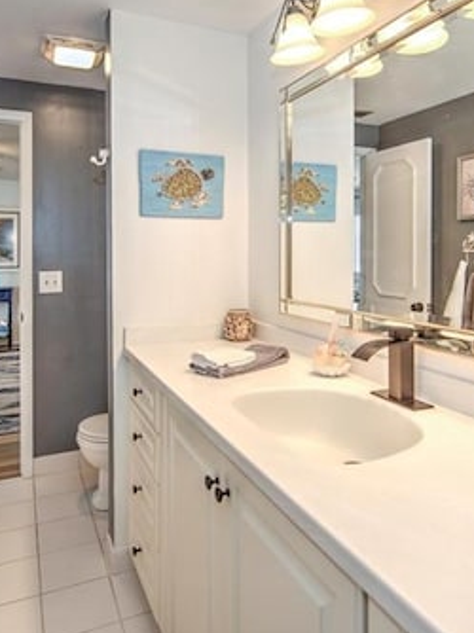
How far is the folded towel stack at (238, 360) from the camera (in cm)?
155.3
